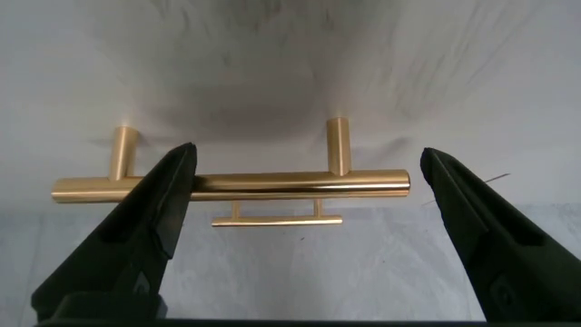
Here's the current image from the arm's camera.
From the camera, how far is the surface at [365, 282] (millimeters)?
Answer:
~540 millimetres
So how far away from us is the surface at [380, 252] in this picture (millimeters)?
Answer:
~538 millimetres
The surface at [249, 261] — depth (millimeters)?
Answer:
~548 millimetres
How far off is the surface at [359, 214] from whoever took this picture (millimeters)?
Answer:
~546 millimetres
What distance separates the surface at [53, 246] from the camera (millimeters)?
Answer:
~550 millimetres
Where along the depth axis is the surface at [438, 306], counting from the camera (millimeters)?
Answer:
~533 millimetres
